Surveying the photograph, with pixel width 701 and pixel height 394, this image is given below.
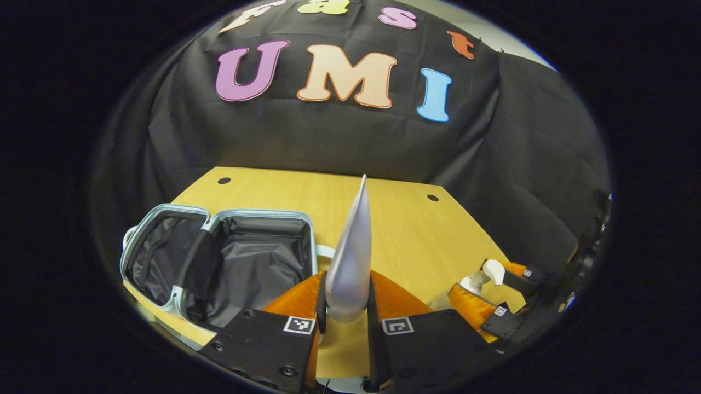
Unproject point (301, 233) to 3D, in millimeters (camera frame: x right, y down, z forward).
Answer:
(-101, 79, 353)

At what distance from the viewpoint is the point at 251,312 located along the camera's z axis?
0.061 metres

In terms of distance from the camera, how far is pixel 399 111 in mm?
560

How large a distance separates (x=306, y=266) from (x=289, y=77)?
25.17 inches

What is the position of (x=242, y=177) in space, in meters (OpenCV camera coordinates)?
(-0.414, -0.101, 0.581)

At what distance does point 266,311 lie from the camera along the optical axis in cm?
6.5

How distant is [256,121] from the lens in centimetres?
51.5

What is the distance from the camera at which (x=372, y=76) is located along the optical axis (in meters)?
0.462

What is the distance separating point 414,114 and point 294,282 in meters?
0.717

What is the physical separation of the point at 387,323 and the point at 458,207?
703 millimetres

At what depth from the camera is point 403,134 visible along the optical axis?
0.622 m

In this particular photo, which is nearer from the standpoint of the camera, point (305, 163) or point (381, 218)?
point (381, 218)

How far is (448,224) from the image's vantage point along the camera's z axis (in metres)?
0.509

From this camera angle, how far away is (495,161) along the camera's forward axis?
609mm

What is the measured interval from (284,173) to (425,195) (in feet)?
1.897

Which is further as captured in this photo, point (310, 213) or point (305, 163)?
point (305, 163)

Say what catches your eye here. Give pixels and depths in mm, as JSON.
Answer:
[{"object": "open suitcase", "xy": [219, 263], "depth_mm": 264}]

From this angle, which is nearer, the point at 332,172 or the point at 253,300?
the point at 253,300
